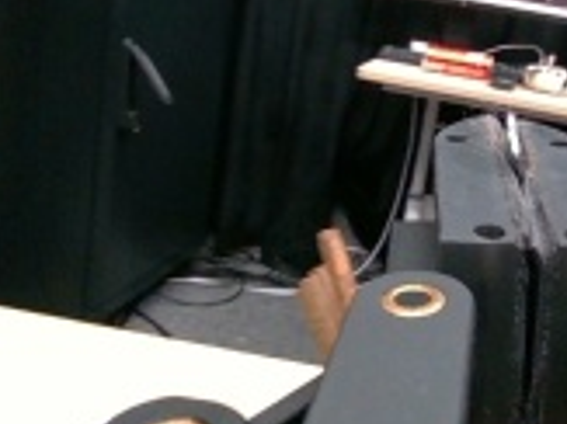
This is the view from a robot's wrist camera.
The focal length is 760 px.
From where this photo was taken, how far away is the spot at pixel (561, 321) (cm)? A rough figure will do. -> Approx. 8 centimeters.
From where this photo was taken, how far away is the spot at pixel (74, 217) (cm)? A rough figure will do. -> Approx. 171 centimeters.
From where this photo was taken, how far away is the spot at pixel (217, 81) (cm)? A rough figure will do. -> Approx. 211 centimeters.
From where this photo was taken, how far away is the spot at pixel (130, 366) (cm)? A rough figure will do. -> Approx. 61 centimeters.
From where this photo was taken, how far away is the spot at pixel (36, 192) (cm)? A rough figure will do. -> Approx. 172 centimeters.
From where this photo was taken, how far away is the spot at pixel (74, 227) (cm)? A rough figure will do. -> Approx. 172 centimeters.
